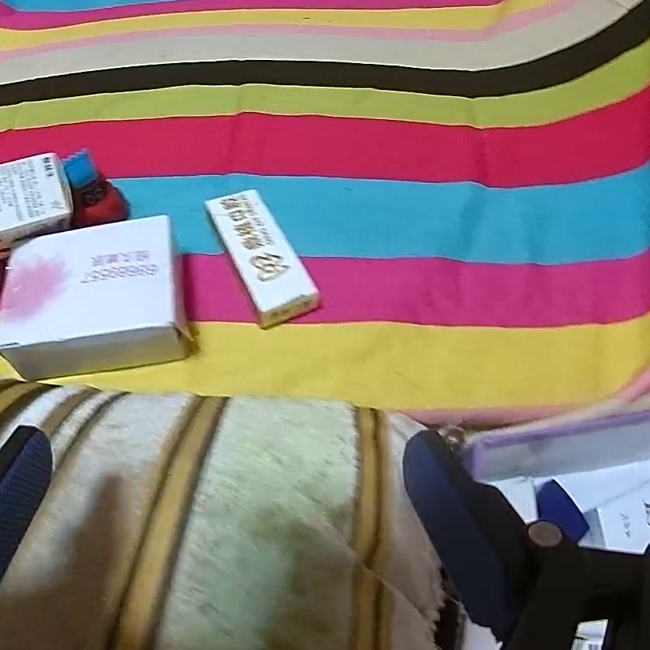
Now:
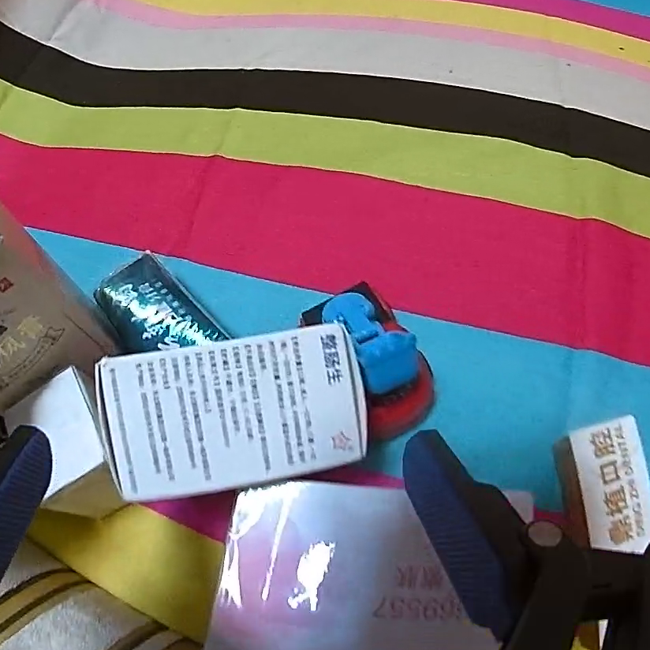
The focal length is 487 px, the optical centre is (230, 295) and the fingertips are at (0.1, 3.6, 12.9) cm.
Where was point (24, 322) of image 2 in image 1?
out of view
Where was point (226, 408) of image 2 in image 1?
out of view
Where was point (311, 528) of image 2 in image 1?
[50, 254]
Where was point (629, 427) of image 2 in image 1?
[251, 195]
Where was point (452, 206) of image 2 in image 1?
[151, 125]
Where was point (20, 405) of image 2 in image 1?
out of view
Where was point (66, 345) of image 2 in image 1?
out of view
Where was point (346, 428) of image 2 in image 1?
[59, 199]
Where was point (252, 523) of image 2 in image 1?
[19, 260]
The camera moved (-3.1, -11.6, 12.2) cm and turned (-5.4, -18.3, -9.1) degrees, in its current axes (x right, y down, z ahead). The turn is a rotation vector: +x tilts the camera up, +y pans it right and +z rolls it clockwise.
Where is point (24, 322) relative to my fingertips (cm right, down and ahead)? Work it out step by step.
Same point in image 1: out of view, so can't triangulate
Depth ≈ 14.3 cm
Right of the camera ≈ -6.4 cm
Down from the camera ≈ 0.8 cm
From the fingertips = (right, down, depth) - fingertips = (-6.4, 0.8, 14.3) - (0.1, 3.6, 12.9) = (-6.5, -2.8, 1.4) cm
If I closed now, would that point be between the fingertips? no
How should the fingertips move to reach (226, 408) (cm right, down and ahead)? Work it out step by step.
Same point in image 1: out of view, so can't triangulate
Depth ≈ 12.1 cm
Right of the camera = (x - centre x) * depth / focal length = (226 - 230) * 12.1 / 487 = -0.1 cm
Down from the camera = (y - centre y) * depth / focal length = (408 - 295) * 12.1 / 487 = 2.8 cm
From the fingertips = (right, down, depth) - fingertips = (-0.1, 2.8, 12.1) - (0.1, 3.6, 12.9) = (-0.2, -0.8, -0.8) cm
If I closed now, would that point be between the fingertips? yes
